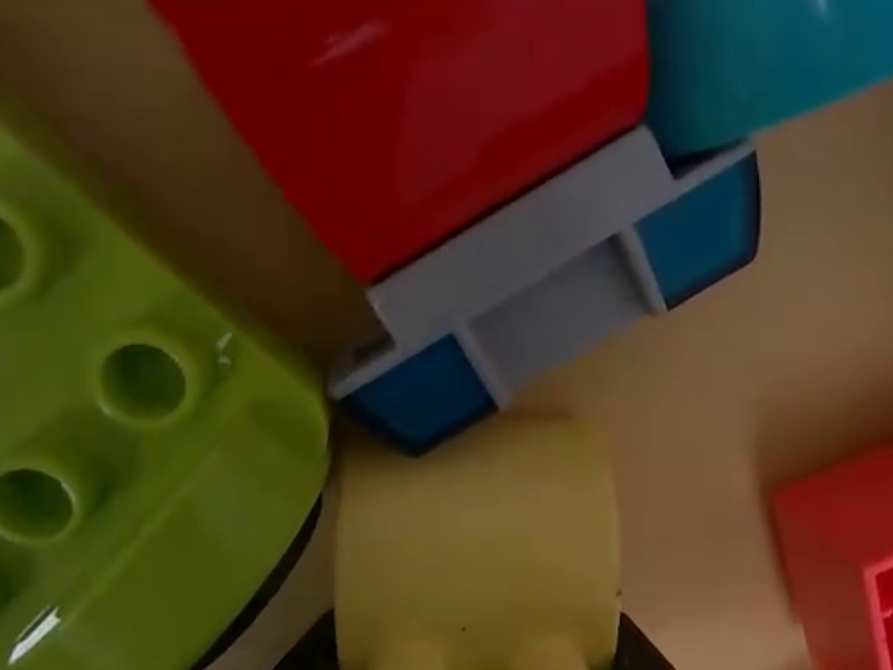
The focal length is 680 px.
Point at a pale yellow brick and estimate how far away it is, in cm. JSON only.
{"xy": [477, 543], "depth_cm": 7.3}
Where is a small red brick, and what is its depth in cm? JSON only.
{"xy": [852, 556], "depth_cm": 8.2}
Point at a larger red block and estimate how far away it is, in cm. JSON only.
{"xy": [436, 110], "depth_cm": 5.4}
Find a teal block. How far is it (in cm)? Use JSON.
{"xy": [817, 51], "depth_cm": 5.4}
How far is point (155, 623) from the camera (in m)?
0.06
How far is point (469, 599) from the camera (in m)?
0.07
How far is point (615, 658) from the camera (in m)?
0.08
